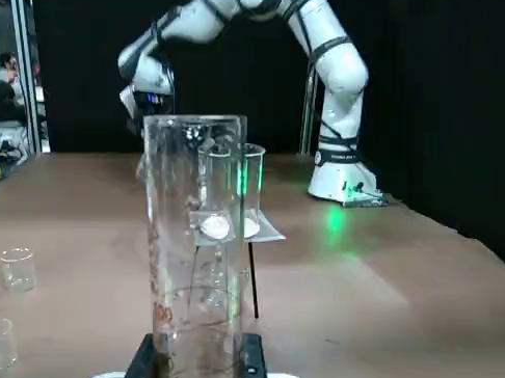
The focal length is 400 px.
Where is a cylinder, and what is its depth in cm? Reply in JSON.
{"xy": [194, 153], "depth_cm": 11.2}
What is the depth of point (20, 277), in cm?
65.5
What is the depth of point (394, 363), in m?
0.525
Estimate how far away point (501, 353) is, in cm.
55.2
